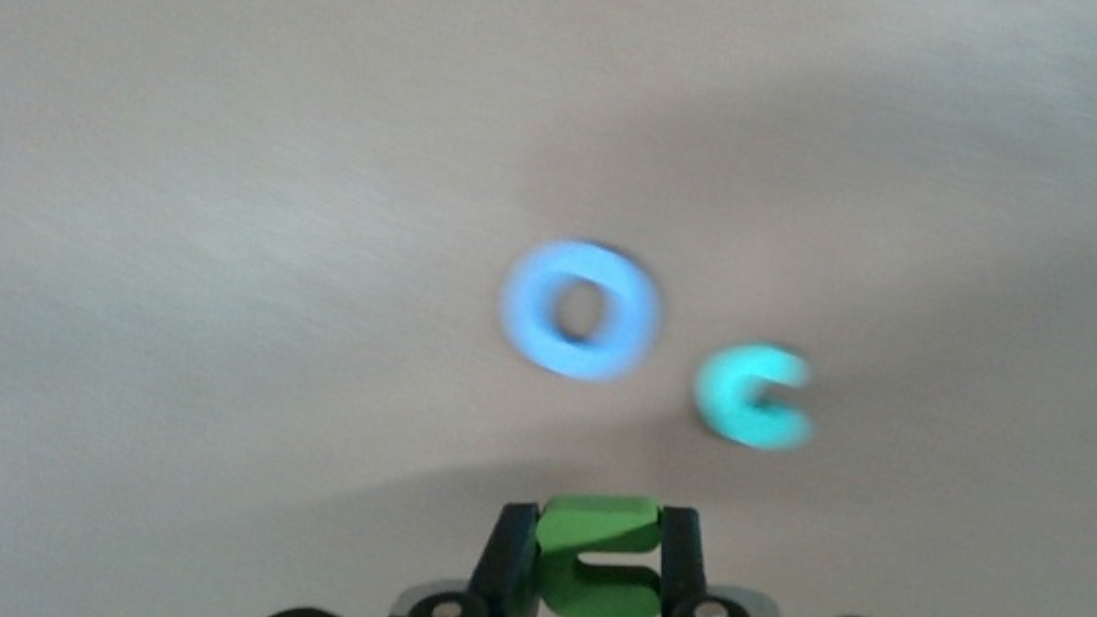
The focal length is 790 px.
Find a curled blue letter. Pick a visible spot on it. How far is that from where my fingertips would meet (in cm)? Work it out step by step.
Where the fingertips would meet: pixel (597, 575), depth ≈ 16.4 cm
Curled blue letter: pixel (556, 267), depth ≈ 19.3 cm
Forward = object depth - fingertip depth = 19.3 - 16.4 = 2.9 cm
Right of the fingertips ≈ -1.2 cm
Down from the fingertips ≈ -6.5 cm
Straight-line distance = sqrt(forward^2 + right^2 + down^2) = sqrt(2.9^2 + (-1.2)^2 + (-6.5)^2) = 7.2 cm
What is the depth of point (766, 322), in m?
0.20
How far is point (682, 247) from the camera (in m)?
0.20
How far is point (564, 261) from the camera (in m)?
0.19
